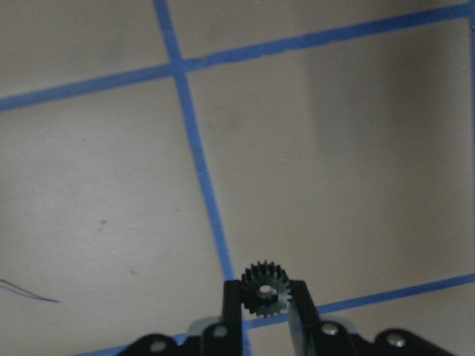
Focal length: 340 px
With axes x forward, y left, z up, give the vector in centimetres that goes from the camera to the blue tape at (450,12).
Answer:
26.6, -16.5, 12.9
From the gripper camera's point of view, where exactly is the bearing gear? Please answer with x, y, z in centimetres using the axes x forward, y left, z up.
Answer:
14.5, -1.1, -4.3
